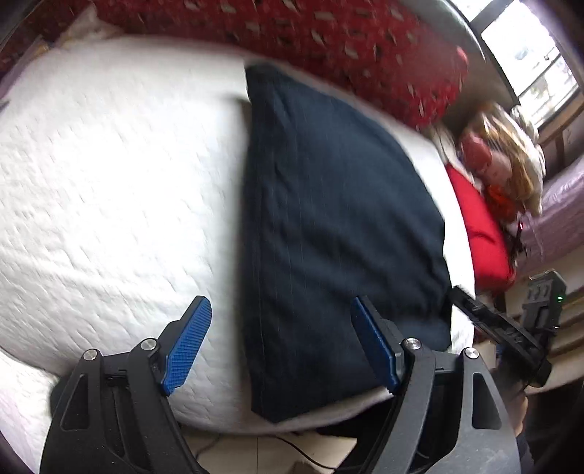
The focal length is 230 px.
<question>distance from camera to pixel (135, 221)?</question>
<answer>approx. 16.3 cm</answer>
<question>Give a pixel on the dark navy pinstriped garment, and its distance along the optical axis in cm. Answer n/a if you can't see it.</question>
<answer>(339, 219), 17.1 cm</answer>
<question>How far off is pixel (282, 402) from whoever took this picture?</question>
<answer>approx. 12.1 cm</answer>
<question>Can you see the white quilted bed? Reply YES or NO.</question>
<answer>YES</answer>
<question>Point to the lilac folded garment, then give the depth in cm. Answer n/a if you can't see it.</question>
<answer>n/a</answer>
